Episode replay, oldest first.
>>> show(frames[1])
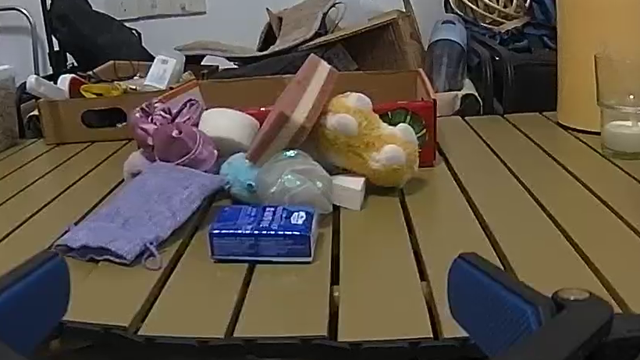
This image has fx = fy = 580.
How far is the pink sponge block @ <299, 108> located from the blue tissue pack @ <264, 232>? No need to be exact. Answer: ~120 mm
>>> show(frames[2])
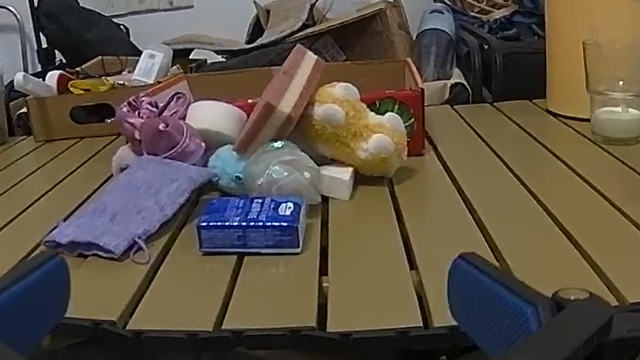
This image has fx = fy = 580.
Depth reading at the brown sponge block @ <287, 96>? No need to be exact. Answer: ~479 mm
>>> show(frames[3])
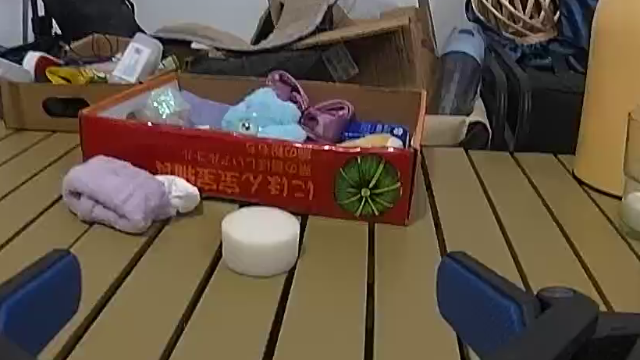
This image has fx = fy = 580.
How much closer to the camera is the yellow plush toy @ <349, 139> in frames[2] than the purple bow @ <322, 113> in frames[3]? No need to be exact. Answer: 161 mm
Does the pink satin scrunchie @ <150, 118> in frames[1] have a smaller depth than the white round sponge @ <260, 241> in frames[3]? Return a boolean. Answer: false
